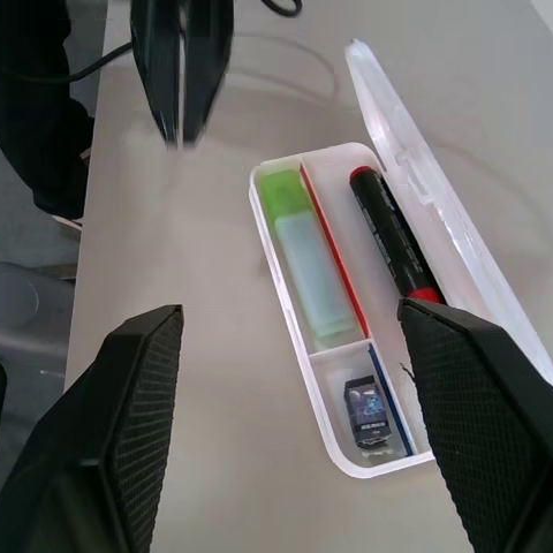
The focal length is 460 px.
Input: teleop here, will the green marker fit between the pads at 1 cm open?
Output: no
